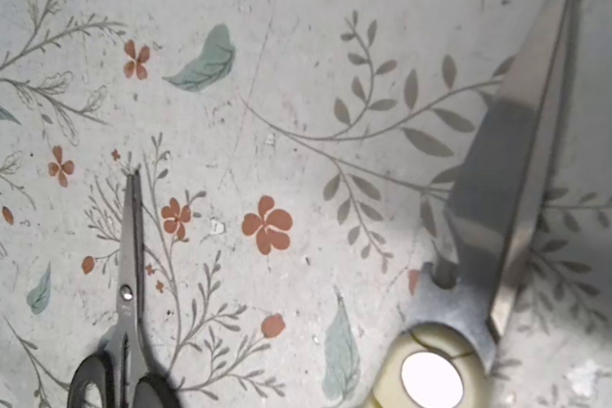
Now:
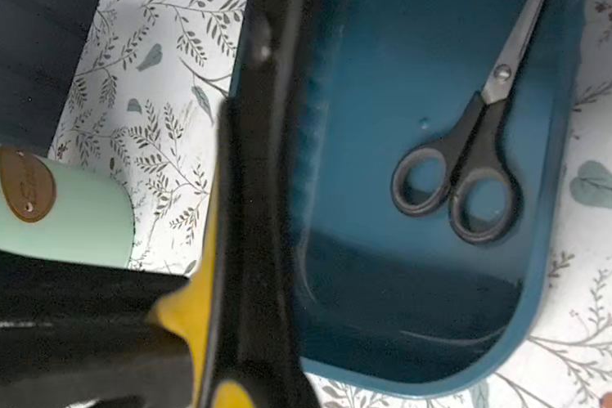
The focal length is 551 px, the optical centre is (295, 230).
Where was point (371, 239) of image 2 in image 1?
out of view
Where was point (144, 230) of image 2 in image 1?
out of view
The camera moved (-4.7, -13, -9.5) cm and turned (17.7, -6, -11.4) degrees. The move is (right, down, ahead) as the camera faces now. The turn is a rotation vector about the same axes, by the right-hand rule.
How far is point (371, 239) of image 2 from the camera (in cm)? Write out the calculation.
Match in image 1: out of view, so can't triangulate
Depth ≈ 29.8 cm
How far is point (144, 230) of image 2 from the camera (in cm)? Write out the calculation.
Match in image 1: out of view, so can't triangulate
Depth ≈ 41.8 cm
